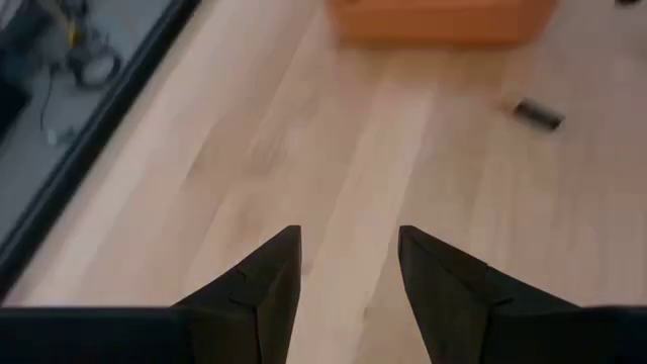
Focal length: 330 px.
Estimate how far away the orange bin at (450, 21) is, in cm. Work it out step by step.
Real size ≈ 16.5 cm
Edge pixels: (335, 22), (547, 22)
Size in the image = 547 - 335 = 212 px
Depth = focal length · real size / size in the image = 330 · 16.5 / 212 = 25.7 cm
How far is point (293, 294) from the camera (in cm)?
9.3
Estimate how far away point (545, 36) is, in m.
0.27
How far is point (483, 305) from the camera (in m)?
0.06
